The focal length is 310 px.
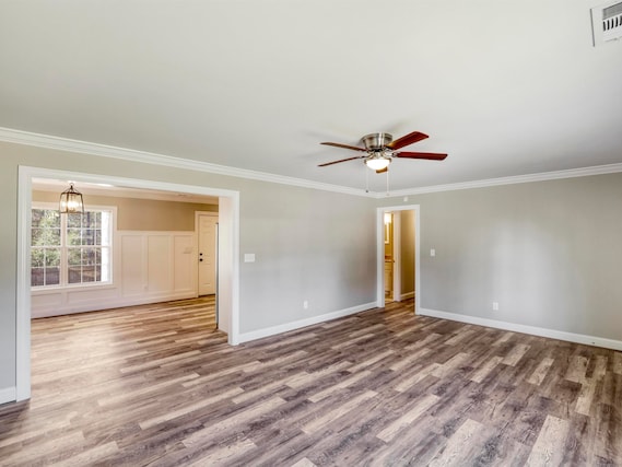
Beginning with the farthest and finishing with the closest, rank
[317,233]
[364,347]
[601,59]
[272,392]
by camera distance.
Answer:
[317,233], [364,347], [272,392], [601,59]

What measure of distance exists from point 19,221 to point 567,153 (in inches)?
232

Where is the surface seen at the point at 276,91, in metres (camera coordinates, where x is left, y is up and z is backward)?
(0.24, 0.98, -2.11)

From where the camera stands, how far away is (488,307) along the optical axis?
17.1ft

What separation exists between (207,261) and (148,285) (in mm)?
1483

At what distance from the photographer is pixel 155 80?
1980 mm

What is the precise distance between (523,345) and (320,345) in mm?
2886

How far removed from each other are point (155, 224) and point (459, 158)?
21.7 ft

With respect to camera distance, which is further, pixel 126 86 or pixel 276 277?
pixel 276 277

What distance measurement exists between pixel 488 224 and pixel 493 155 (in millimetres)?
1929

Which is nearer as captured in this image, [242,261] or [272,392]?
[272,392]

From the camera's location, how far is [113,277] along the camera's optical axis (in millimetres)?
6729

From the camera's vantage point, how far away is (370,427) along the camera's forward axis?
2.49 metres

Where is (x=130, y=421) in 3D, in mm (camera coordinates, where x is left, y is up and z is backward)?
(1515, -1582, -2588)

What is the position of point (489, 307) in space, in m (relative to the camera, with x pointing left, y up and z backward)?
(-3.06, -1.28, -5.21)

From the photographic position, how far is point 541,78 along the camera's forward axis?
193cm

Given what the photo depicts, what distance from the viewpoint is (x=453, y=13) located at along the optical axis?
1.40 metres

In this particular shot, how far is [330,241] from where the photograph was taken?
578 cm

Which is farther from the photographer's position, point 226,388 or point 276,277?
point 276,277

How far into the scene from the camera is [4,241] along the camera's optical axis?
9.49 feet

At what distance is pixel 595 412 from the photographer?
2.65 metres

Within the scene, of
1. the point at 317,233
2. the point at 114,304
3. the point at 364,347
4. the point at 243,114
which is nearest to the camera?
the point at 243,114

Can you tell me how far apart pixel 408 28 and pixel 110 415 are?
3615 millimetres
